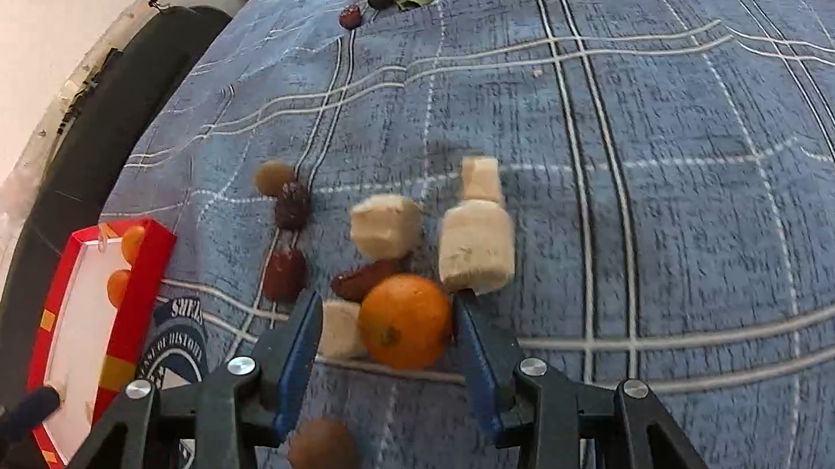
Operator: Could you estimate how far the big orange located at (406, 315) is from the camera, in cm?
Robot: 10.5 centimetres
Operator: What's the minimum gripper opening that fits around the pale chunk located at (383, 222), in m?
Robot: 0.027 metres
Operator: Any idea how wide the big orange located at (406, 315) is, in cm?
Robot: 3.1 centimetres
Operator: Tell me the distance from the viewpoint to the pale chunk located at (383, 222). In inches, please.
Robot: 5.3 inches
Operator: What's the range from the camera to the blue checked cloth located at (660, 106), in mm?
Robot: 119 millimetres
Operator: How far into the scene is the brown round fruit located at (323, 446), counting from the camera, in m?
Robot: 0.102 metres
